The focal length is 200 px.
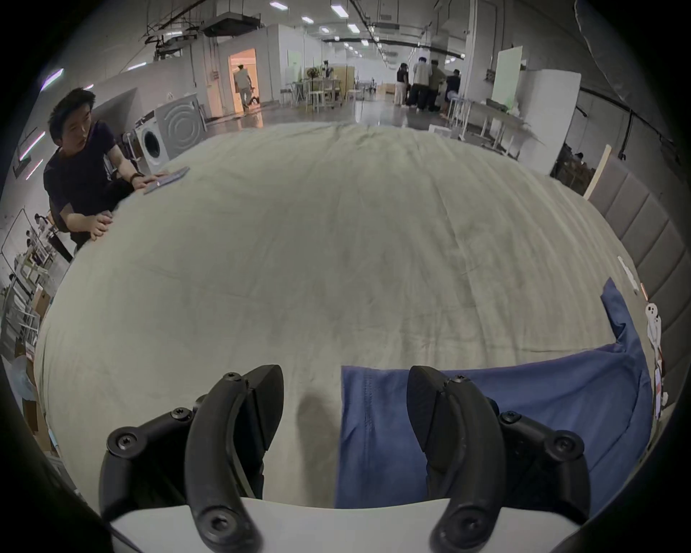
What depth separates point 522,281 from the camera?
0.591ft

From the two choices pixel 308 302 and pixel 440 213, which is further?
pixel 440 213

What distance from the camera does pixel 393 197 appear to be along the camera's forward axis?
0.870 ft

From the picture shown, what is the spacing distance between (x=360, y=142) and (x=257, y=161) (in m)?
0.246

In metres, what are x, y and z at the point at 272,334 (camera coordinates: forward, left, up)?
(0.149, 0.057, -0.044)

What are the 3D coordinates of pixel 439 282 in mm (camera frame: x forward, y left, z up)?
(178, -87, -5)

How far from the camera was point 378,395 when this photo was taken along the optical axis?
0.123 meters

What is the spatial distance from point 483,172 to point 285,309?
510 millimetres

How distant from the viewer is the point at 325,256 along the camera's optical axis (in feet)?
0.643

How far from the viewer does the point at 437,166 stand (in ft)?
1.161

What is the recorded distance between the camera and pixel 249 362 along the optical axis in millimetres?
135

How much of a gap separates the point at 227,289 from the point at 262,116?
5.537m

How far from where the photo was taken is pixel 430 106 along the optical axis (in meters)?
4.125

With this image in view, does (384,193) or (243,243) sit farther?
(384,193)

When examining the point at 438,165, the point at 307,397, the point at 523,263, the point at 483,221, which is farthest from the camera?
the point at 438,165

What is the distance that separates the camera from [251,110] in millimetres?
4261

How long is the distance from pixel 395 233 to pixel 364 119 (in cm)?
395.6

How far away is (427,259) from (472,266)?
5.3 cm

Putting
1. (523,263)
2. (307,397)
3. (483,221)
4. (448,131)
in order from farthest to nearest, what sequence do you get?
(448,131) → (483,221) → (523,263) → (307,397)

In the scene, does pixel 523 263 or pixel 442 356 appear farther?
pixel 523 263

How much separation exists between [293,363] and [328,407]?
40mm

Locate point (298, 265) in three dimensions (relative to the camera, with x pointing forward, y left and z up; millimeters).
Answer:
(189, 45, 11)

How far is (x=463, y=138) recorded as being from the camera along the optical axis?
2306 millimetres
